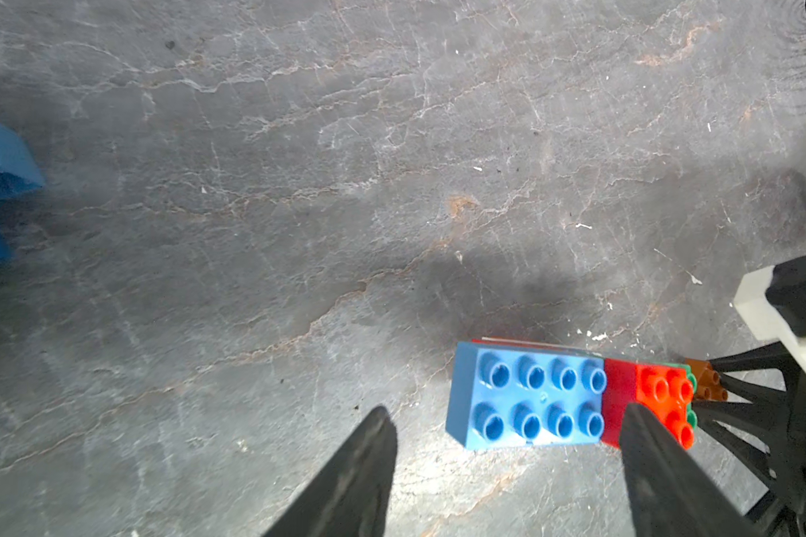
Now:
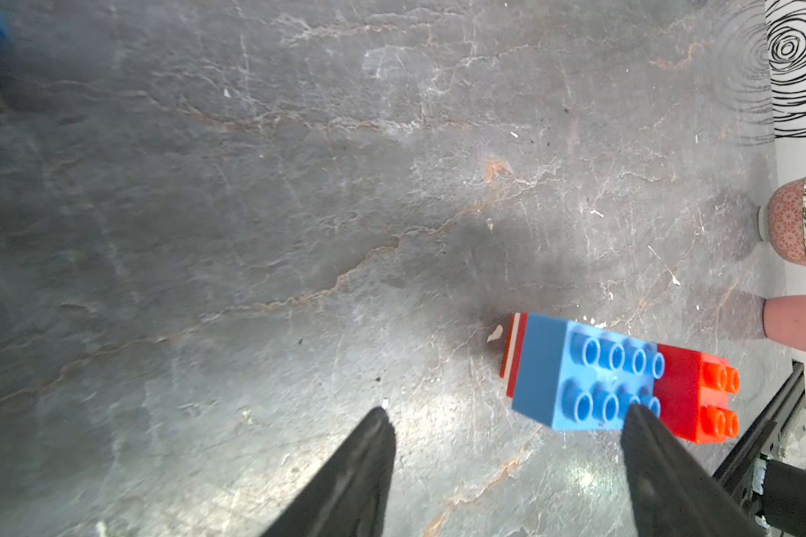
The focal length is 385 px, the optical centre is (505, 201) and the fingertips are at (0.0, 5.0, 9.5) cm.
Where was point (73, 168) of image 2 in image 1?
[95, 270]
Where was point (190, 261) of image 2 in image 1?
[186, 326]
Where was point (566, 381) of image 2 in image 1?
[479, 405]
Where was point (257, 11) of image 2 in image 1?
[223, 120]
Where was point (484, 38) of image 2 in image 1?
[436, 88]
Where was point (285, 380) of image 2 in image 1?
[271, 414]
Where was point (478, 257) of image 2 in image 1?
[449, 287]
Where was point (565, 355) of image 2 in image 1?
[476, 382]
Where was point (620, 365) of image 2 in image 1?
[544, 385]
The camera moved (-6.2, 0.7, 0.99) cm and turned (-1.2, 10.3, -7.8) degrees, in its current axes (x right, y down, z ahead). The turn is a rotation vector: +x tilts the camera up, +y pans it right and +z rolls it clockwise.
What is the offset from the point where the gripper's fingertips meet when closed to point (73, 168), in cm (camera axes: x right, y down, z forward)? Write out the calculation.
Match in image 1: (95, 270)
Lens distortion: small
With the camera's turn undone = (95, 270) rotated by (1.2, -10.3, 7.8) degrees = (-96, 202)
Parallax in x = -96 - 73 = -169 px
Pixels from centre = -96 - 505 = -601 px
Depth = (focal length * move right - pixels from centre * move ahead) / parallax = (385 * (-6.2) - (-601) * 0.99) / (-169) = (-2387 - (-594.99)) / (-169) = -1792.01 / (-169) = 10.6 cm
Right of the camera = (x - centre x) * depth / focal length = (73 - 505) * 10.6 / 385 = -11.9 cm
Down from the camera = (y - centre y) * depth / focal length = (168 - 201) * 10.6 / 385 = -0.9 cm
Offset = (right, down, depth) - fingertips = (-11.9, -0.9, 10.6) - (0.0, 5.0, 9.5) = (-11.9, -5.9, 1.1) cm
Would the fingertips close on that exact spot? no
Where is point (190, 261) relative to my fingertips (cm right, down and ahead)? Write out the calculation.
Match in image 1: (186, 326)
Lens distortion: small
With the camera's turn undone = (186, 326) rotated by (1.2, -10.3, 7.8) degrees = (32, 283)
Parallax in x = 32 - 190 = -158 px
Pixels from centre = 32 - 505 = -473 px
Depth = (focal length * move right - pixels from centre * move ahead) / parallax = (385 * (-6.2) - (-473) * 0.99) / (-158) = (-2387 - (-468.27)) / (-158) = -1918.73 / (-158) = 12.1 cm
Right of the camera = (x - centre x) * depth / focal length = (190 - 505) * 12.1 / 385 = -9.9 cm
Down from the camera = (y - centre y) * depth / focal length = (261 - 201) * 12.1 / 385 = 1.9 cm
Offset = (right, down, depth) - fingertips = (-9.9, 1.9, 12.1) - (0.0, 5.0, 9.5) = (-9.9, -3.1, 2.6) cm
Would the fingertips close on that exact spot? no
